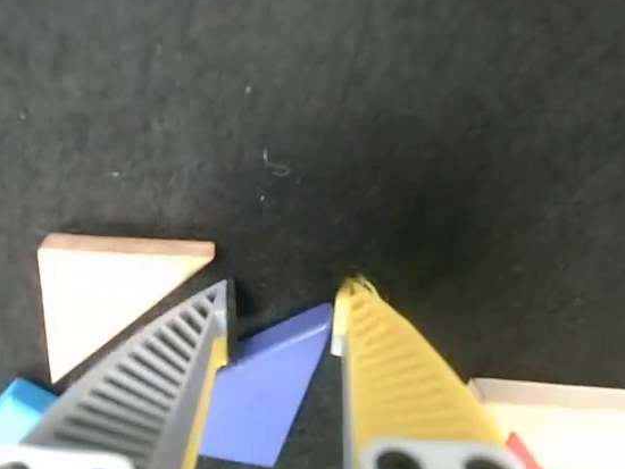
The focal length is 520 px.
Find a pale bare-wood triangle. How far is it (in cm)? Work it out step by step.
Position in the image: (96, 286)
Endpoints: (72, 234), (137, 317)
Span in pixels = √((137 − 72)² + (317 − 234)²) = 105 px
True span ≈ 2.1 cm
Distance = focal length × true span ÷ span in pixels = 520 × 2.1 ÷ 105 = 10.4 cm
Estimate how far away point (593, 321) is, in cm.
11.2
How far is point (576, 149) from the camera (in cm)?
9.5
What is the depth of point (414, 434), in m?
0.08
